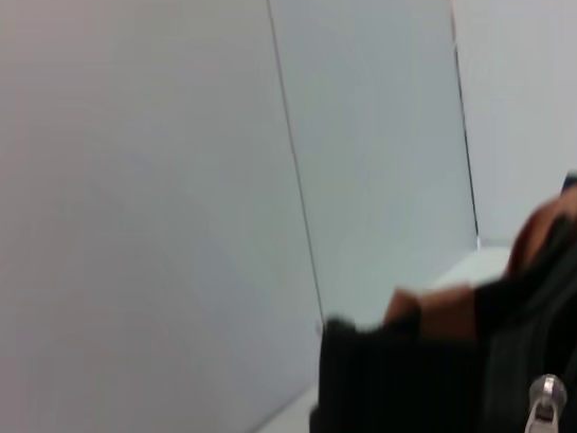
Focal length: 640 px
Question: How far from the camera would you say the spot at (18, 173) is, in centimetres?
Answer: 45.3 centimetres from the camera.

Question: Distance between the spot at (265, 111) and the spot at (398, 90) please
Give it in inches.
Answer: About 9.9 inches.

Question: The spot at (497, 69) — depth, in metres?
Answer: Estimated at 0.904 metres.

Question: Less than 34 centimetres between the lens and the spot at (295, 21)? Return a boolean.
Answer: false

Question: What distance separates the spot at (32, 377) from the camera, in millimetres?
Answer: Roughly 467 millimetres.

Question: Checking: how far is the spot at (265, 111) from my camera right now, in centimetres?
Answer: Roughly 63.9 centimetres from the viewpoint.

